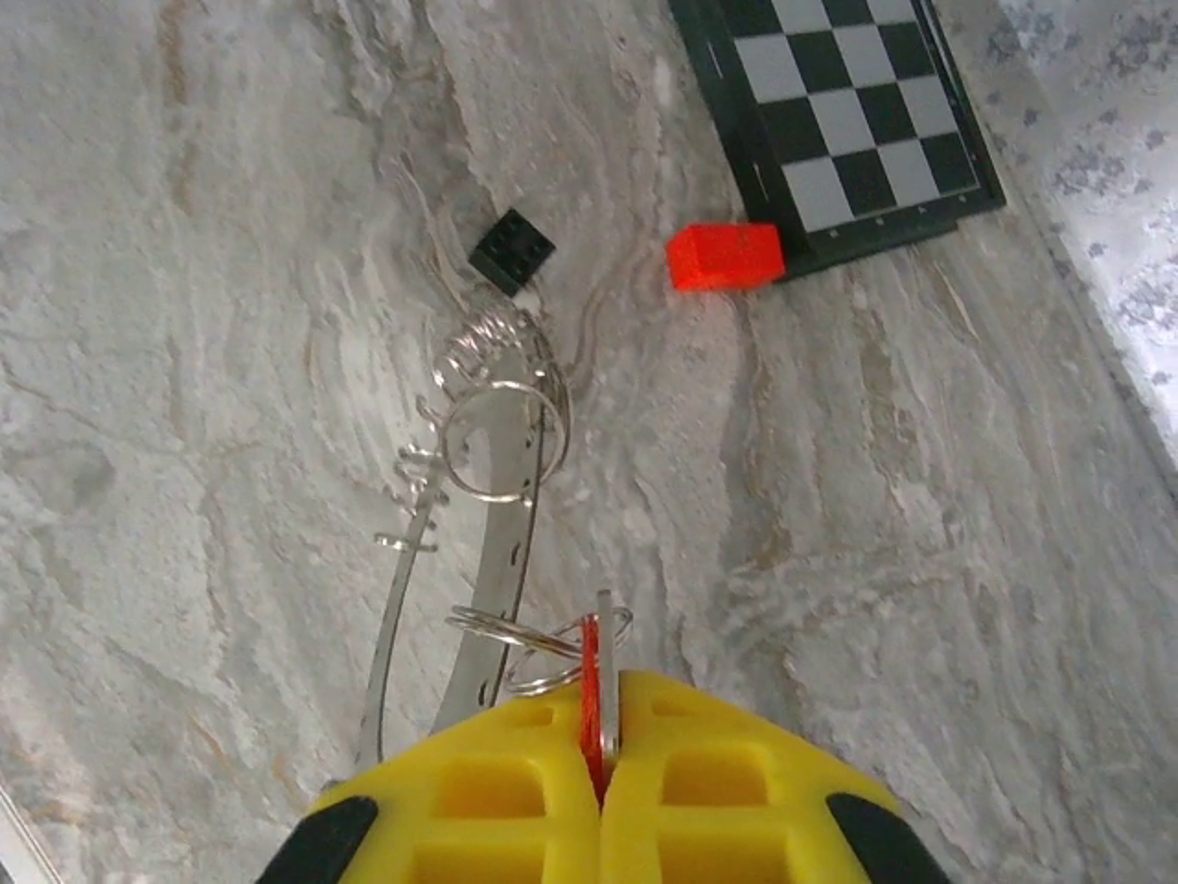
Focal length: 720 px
If this shot were displayed unmirrored, unlike a selfie preview, is the red block at 709,256 on the left or right of the tiny black cube at 512,249?
right

Suppose the picture is reflected across a vertical line. Would the red block at 709,256 then sit to the right or left of the tiny black cube at 512,249?
left

